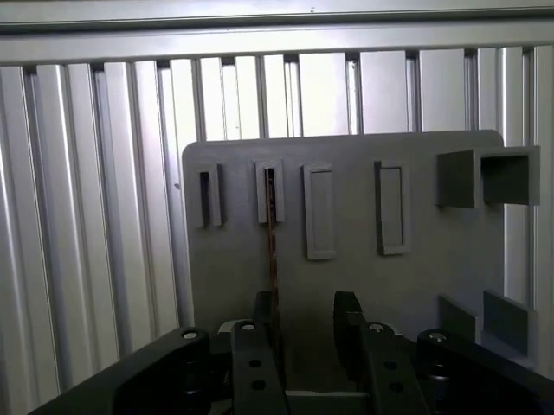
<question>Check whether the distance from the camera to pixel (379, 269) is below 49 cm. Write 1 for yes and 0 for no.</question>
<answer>1</answer>
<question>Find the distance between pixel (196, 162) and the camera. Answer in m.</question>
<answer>Somewhere near 0.203 m.</answer>
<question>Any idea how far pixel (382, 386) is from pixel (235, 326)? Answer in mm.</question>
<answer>My estimate is 53 mm.</answer>
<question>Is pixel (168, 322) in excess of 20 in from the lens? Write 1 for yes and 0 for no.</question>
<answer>0</answer>
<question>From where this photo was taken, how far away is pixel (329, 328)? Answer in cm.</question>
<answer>Close to 22.1 cm.</answer>
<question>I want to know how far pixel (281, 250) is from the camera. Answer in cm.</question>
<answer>Estimated at 21.4 cm.</answer>
